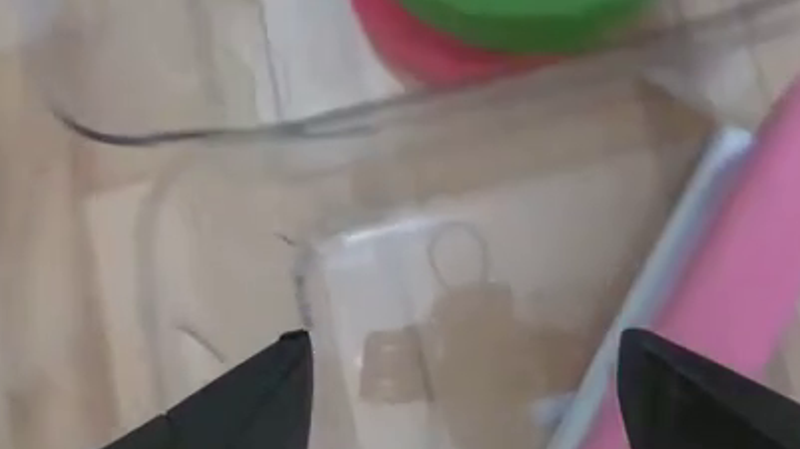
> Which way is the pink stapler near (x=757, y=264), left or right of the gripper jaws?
right
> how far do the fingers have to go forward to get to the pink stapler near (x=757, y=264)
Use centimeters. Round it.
8 centimeters
